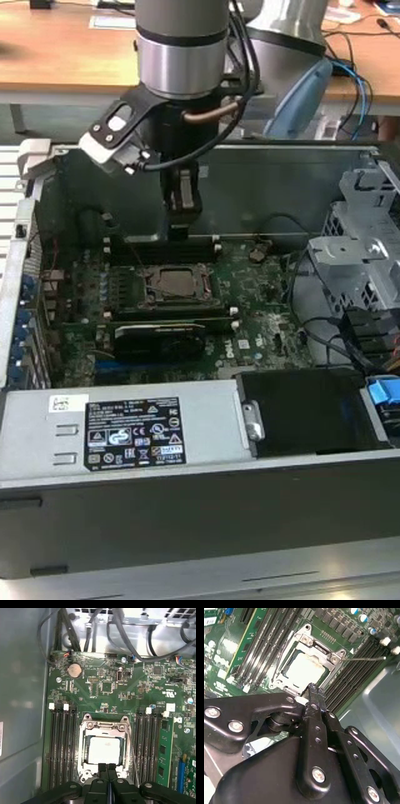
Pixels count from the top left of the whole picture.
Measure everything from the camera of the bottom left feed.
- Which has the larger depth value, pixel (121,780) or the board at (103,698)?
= board at (103,698)
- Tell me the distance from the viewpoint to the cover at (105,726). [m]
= 0.234
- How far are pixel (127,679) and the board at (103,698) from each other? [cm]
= 4.7
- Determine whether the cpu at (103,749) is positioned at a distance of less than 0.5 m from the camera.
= Yep.
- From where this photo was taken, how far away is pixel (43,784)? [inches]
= 9.4
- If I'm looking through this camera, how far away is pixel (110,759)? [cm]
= 23.0
